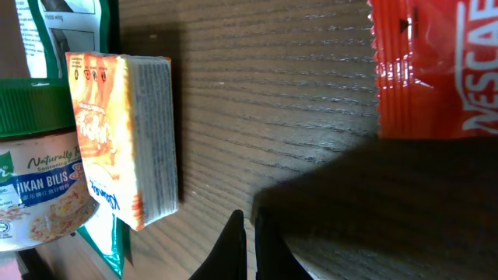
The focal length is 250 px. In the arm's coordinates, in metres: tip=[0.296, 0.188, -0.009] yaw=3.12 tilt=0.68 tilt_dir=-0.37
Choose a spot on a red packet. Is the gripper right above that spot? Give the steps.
Red packet: at (434, 43)
Spot straight below the gripper: (256, 223)
Offset right in the picture ≈ 0.050 m
Offset up in the picture ≈ 0.062 m
Picture right, in the arm's axes = (cos(yaw), sin(yaw)) = (cos(3.12), sin(3.12)) = (-1.000, 0.022)
Picture up, in the arm's axes = (-sin(yaw), cos(yaw)) = (-0.022, -1.000)
Move = offset right · picture right + offset up · picture up = 0.050 · (-1.000, 0.022) + 0.062 · (-0.022, -1.000) = (-0.051, -0.061) m
Goal = tip + move = (0.296, 0.188) + (-0.051, -0.061) = (0.245, 0.127) m
Length of the move = √((-0.051)² + (-0.061)²) = 0.080 m
Lined up (within 0.02 m)? 0.080 ≥ 0.02, so no
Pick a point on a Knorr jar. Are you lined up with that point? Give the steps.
Knorr jar: at (47, 202)
Spot straight below the gripper: (256, 223)
Offset right in the picture ≈ -0.101 m
Offset up in the picture ≈ -0.005 m, ignoring height (the point only appears above the landing spot because of the viewpoint)
Picture right, in the arm's axes = (cos(yaw), sin(yaw)) = (cos(3.12), sin(3.12)) = (-1.000, 0.022)
Picture up, in the arm's axes = (-sin(yaw), cos(yaw)) = (-0.022, -1.000)
Move = offset right · picture right + offset up · picture up = -0.101 · (-1.000, 0.022) + (-0.005) · (-0.022, -1.000) = (0.101, 0.003) m
Goal = tip + move = (0.296, 0.188) + (0.101, 0.003) = (0.397, 0.191) m
Length of the move = √(0.101² + 0.003²) = 0.101 m
Lined up (within 0.02 m)? 0.101 ≥ 0.02, so no
